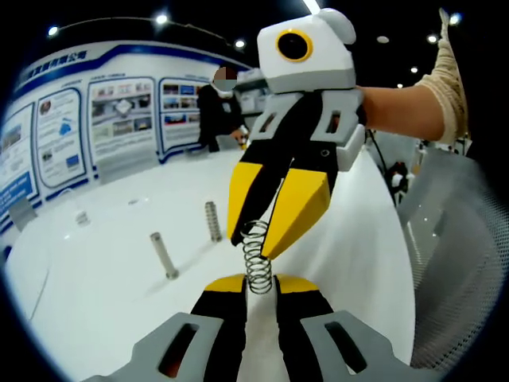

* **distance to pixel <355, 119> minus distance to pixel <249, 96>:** -243.6 cm
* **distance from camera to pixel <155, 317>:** 10.7 cm
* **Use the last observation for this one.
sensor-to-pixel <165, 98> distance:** 177.1 cm
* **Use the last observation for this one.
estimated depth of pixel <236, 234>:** 9.0 cm
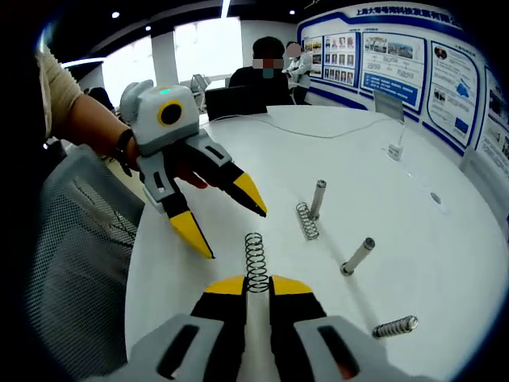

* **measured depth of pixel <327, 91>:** 293.3 cm
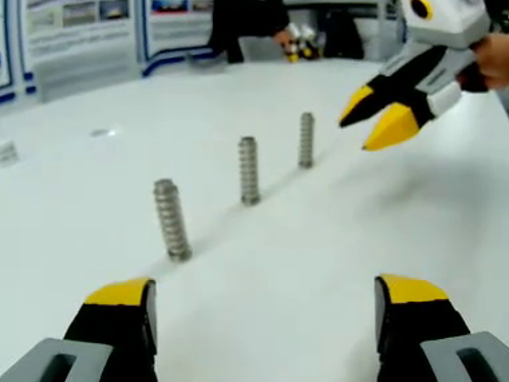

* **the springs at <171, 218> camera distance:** 17.1 cm
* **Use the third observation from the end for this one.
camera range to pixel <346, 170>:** 8.8 cm
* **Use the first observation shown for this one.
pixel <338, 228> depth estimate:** 23.8 cm
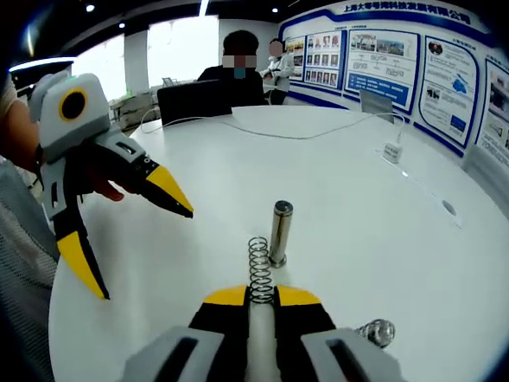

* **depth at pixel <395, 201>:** 19.9 cm
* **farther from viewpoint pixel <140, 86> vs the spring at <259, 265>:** pixel <140, 86>
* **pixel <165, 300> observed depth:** 10.5 cm
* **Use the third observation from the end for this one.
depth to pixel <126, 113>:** 12.4 cm
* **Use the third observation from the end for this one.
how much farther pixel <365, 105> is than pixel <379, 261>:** 188.8 cm
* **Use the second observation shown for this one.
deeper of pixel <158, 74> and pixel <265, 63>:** pixel <158, 74>
